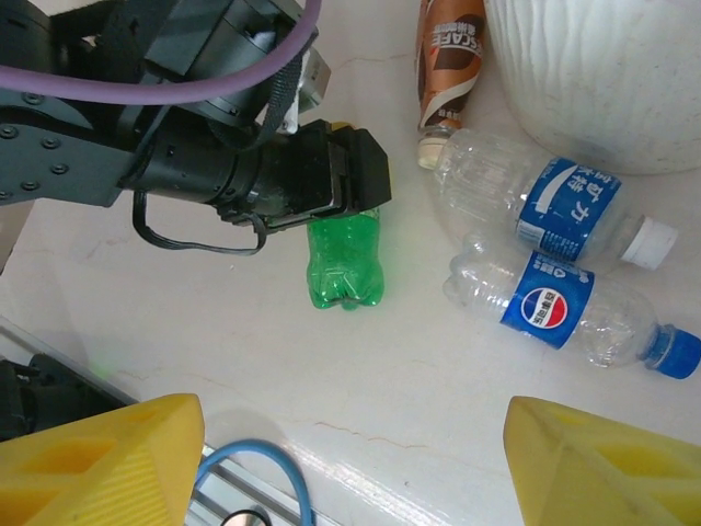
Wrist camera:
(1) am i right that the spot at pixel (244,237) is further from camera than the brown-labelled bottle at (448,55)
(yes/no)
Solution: yes
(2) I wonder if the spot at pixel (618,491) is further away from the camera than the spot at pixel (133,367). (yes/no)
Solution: no
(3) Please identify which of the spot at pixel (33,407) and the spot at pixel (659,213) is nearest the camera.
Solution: the spot at pixel (659,213)
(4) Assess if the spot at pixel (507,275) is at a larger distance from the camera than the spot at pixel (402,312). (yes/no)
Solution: no
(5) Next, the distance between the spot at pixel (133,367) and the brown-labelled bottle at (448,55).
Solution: It's about 43.2 centimetres.
